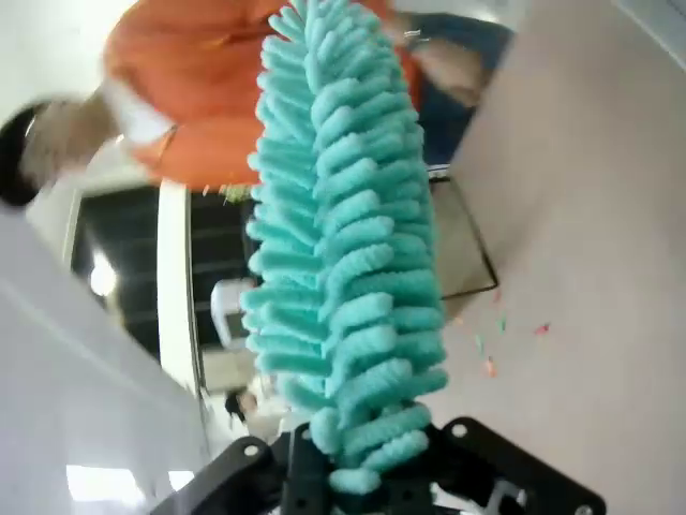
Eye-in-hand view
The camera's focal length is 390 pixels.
The distance from the camera to the spot at pixel 634,25 exceeds that to the fluffy teal chenille duster at 343,246 by 10.2 centimetres.
From the camera's viewpoint, the closer of the spot at pixel 561,100 and the spot at pixel 450,487 is the spot at pixel 450,487.
Between the spot at pixel 607,293 and the spot at pixel 86,440, the one that lies farther from the camera is the spot at pixel 86,440.
Of the spot at pixel 458,205 and the spot at pixel 118,469, the one farther from the camera is the spot at pixel 118,469.
The vector from the spot at pixel 634,25 to the fluffy teal chenille duster at 343,246 has a length of 36.1 centimetres.
